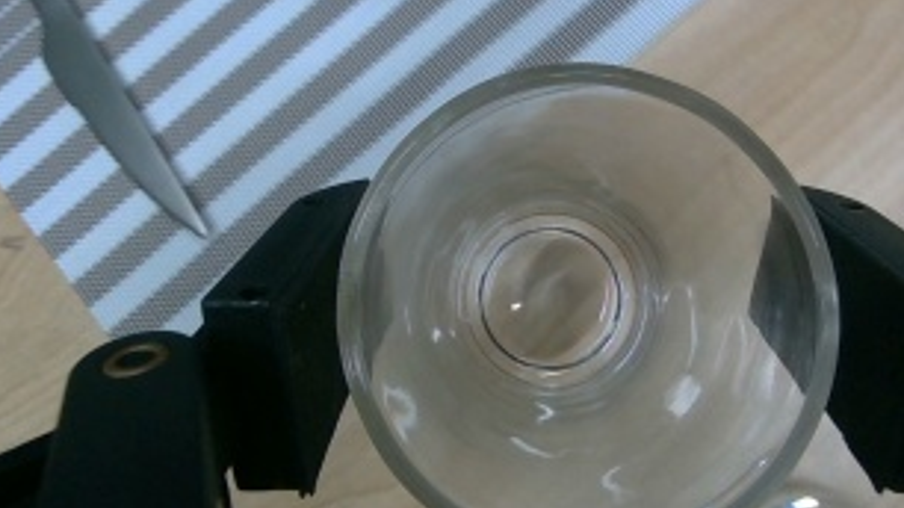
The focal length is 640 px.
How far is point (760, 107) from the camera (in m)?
0.214
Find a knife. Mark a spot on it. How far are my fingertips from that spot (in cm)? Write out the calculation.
Where the fingertips would meet: at (568, 249), depth ≈ 11.4 cm
Knife: at (78, 60), depth ≈ 23.5 cm
Forward = object depth - fingertip depth = 23.5 - 11.4 = 12.1 cm
Right of the fingertips ≈ -17.1 cm
Down from the fingertips ≈ -6.2 cm
Total distance = sqrt(forward^2 + right^2 + down^2) = sqrt(12.1^2 + (-17.1)^2 + (-6.2)^2) = 21.8 cm
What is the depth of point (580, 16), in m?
0.223
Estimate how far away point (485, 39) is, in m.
0.225
